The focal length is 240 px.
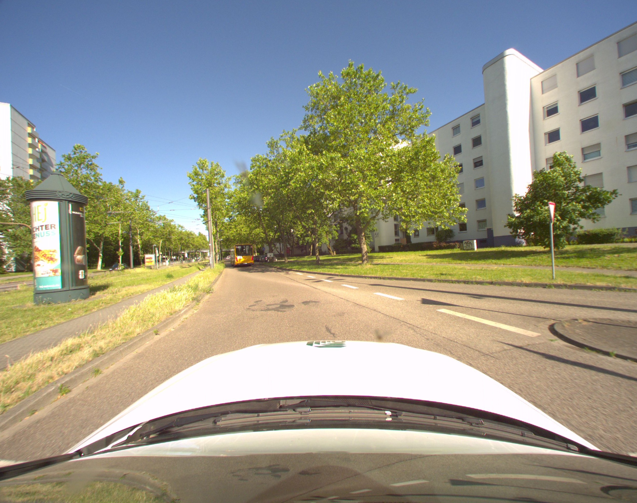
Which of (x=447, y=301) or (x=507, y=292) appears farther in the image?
(x=507, y=292)

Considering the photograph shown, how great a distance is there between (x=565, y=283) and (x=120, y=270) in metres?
41.7

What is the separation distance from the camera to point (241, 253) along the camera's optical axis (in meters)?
33.6

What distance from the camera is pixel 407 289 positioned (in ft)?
29.1

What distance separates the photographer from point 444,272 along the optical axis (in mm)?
12449

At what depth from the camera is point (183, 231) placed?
6384 cm

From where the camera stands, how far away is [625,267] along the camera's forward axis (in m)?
10.7

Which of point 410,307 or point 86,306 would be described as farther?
point 86,306

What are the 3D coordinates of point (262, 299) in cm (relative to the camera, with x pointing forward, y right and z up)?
(823, -209, -168)

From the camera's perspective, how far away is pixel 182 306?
22.4ft

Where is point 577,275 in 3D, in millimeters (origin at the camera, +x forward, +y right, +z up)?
(9001, 9614, -958)

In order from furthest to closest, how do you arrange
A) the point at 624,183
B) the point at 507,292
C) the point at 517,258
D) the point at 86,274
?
the point at 624,183
the point at 517,258
the point at 86,274
the point at 507,292

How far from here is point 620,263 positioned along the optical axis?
11176mm

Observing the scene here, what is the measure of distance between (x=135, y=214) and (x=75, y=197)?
28988 millimetres

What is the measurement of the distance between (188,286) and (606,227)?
29.4 metres

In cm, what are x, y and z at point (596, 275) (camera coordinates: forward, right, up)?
(883, 1015, -92)

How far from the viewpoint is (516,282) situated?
29.0 ft

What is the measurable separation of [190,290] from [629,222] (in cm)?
3415

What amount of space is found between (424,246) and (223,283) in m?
28.3

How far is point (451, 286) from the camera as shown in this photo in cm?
906

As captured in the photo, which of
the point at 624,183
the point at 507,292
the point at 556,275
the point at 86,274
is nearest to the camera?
the point at 507,292

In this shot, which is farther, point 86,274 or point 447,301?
point 86,274

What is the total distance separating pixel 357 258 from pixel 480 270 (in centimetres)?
1816
